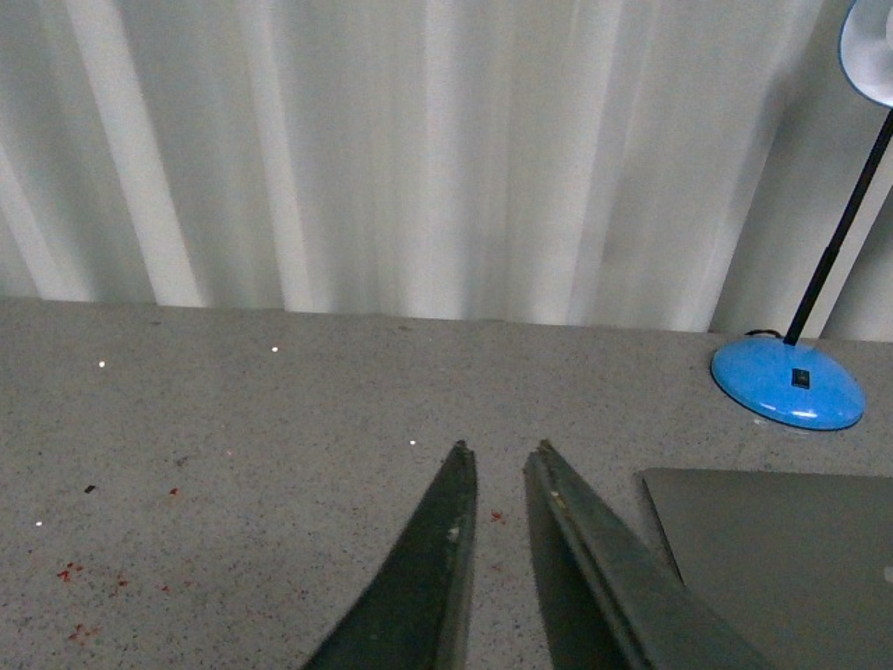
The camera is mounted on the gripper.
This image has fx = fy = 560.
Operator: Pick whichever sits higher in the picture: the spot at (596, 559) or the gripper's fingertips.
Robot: The gripper's fingertips.
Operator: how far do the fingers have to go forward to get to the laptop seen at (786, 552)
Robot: Approximately 17.8 centimeters.
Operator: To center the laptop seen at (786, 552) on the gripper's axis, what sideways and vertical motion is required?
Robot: Right 22.4 centimeters, then down 24.4 centimeters.
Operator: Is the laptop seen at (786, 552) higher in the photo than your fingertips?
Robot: No.
